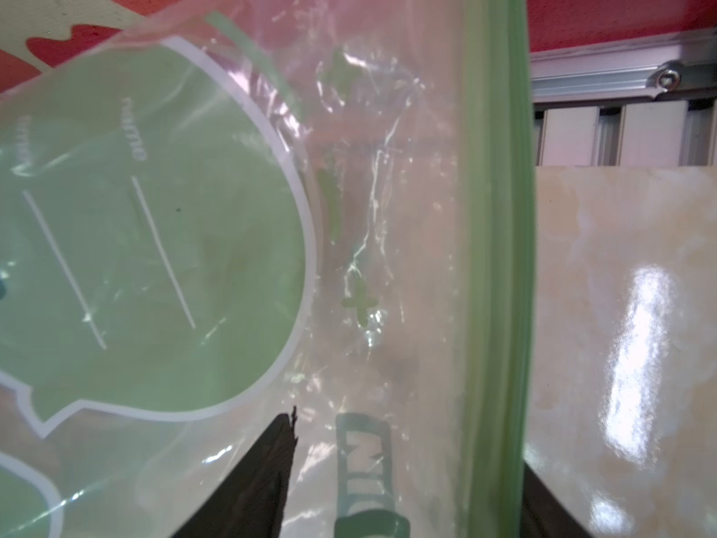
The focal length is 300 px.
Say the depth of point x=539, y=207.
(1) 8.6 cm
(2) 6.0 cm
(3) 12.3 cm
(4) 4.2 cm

3

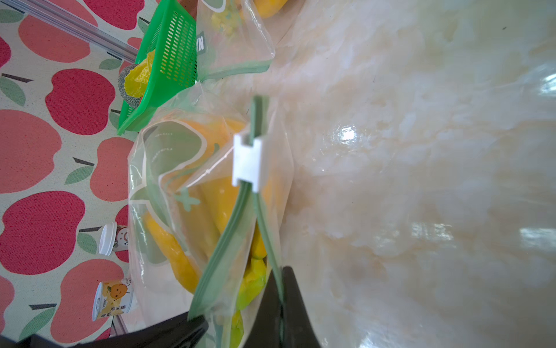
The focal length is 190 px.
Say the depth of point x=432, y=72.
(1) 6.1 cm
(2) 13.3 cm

2

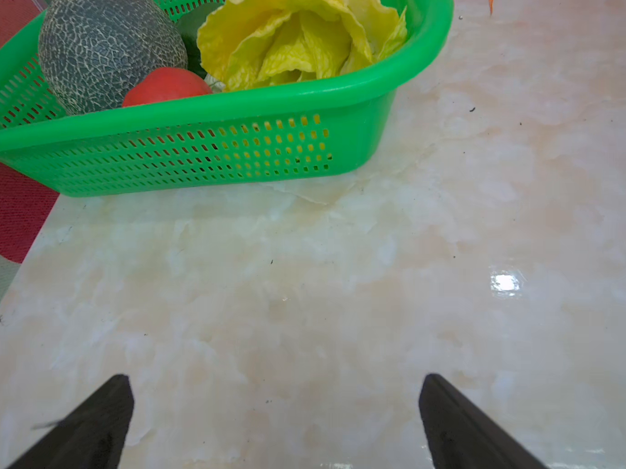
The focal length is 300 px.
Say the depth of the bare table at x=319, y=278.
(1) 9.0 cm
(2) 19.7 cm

2

